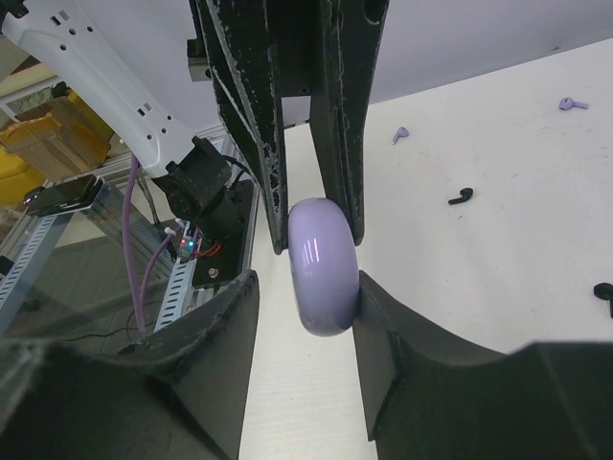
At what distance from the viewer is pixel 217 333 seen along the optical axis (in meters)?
0.087

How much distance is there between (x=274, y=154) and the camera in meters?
0.124

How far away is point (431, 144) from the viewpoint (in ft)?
1.766

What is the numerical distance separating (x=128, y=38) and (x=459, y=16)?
566 millimetres

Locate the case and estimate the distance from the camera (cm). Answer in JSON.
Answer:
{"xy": [324, 264], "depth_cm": 11.5}

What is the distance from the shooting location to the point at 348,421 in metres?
0.340

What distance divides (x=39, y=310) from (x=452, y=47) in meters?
0.857

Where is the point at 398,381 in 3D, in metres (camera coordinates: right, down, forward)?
(0.019, 0.031, 0.078)

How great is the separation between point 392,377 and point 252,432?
13.00 inches

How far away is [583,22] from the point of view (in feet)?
2.046

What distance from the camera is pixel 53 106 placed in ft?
2.431

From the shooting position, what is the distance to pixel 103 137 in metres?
0.829

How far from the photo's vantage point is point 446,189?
477 millimetres

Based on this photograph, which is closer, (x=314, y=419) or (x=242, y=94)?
(x=242, y=94)

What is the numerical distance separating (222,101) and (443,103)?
516mm

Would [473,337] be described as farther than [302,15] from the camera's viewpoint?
Yes

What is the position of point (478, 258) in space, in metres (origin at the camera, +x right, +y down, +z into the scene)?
(0.184, 0.028, 0.401)

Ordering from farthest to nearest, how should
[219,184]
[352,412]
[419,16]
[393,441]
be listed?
1. [419,16]
2. [219,184]
3. [352,412]
4. [393,441]
